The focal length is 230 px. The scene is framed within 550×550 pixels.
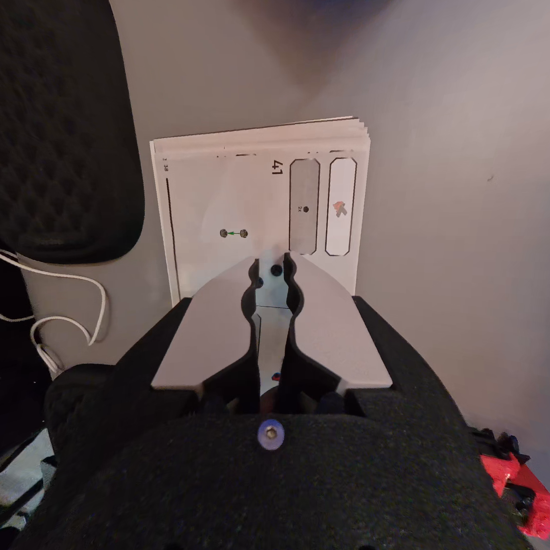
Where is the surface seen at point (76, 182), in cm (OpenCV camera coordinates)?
(-12.6, -5.9, 14.6)

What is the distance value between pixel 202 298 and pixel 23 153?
0.552ft

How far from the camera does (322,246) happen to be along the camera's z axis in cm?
14.1

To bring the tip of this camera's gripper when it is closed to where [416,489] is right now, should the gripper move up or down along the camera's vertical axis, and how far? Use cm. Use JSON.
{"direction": "down", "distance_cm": 4.9}

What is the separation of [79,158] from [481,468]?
22.0 cm

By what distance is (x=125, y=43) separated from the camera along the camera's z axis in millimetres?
139

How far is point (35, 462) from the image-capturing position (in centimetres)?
110.8

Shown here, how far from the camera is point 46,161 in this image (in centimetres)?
14.7

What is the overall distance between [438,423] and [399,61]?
155 millimetres

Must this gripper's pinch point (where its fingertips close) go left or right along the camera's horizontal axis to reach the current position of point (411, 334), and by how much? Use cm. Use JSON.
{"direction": "right", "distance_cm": 8.5}

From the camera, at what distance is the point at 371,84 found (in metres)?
0.119

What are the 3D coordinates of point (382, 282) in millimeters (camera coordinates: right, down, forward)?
(65, 5, 139)

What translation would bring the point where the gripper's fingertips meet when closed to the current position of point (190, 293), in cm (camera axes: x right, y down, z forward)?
(-6.0, 2.3, 2.3)

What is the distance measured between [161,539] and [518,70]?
201 millimetres

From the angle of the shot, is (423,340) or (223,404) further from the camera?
(423,340)

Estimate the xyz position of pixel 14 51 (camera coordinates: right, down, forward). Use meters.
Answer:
(-0.152, -0.130, 0.134)

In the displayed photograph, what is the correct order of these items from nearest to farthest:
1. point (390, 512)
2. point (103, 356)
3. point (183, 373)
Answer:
point (390, 512)
point (183, 373)
point (103, 356)

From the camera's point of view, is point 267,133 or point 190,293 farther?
point 190,293

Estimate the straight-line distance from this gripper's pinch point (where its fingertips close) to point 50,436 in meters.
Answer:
0.258

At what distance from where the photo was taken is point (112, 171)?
14.4 centimetres

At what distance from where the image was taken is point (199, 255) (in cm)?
15.9

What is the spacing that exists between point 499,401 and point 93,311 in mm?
294

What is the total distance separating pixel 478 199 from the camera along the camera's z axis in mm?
120

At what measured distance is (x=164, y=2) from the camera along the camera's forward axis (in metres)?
0.130

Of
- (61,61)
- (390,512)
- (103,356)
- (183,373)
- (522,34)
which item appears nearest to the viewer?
(390,512)

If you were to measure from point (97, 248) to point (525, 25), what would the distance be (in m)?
0.257
